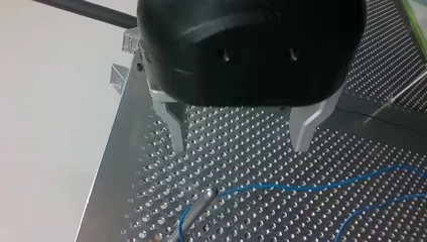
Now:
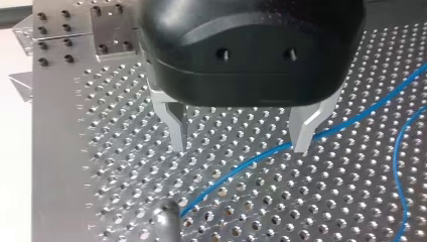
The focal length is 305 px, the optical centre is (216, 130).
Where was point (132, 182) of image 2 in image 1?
[165, 183]
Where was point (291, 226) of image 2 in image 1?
out of view
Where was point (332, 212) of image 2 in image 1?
out of view
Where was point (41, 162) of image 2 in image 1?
[114, 144]
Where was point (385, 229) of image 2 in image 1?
out of view
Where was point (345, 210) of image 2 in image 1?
out of view
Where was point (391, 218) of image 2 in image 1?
out of view
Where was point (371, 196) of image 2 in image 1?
out of view
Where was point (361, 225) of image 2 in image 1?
out of view
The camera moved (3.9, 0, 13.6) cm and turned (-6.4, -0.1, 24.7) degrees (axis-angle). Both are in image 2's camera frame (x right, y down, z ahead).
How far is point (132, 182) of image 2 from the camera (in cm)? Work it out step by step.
Same point in image 1: (165, 183)
Lens distortion: small
Corrected for the turn = (165, 183) rotated by (6.4, 0.1, -24.7) degrees = (186, 165)
Parallax in x = 186 - 132 = 54 px
Pixels from centre = 186 - 216 = -30 px
Depth = (focal length · move right - pixels from centre · move ahead) / parallax = (305 · 3.9 - (-30) · 13.6) / 54 = (1189.5 - (-408)) / 54 = 1597.5 / 54 = 29.6 cm
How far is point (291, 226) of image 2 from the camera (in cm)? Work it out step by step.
Same point in image 1: out of view, so can't triangulate
Estimated depth ≈ 29.0 cm
